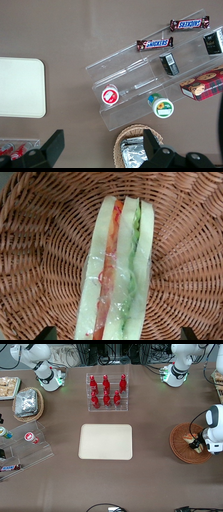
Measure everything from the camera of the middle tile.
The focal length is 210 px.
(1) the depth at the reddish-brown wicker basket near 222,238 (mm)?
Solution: Roughly 203 millimetres from the viewpoint.
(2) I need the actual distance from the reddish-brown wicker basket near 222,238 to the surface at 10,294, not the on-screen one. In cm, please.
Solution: I'd say 23.4 centimetres.
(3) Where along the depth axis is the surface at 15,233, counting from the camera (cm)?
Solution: I'd say 22.6 centimetres.
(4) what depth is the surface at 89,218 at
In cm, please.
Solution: The camera is 22.8 centimetres from the surface at 89,218.
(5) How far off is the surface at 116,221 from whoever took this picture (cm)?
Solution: Roughly 18.1 centimetres from the viewpoint.
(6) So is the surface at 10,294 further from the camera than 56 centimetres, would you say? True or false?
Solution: False
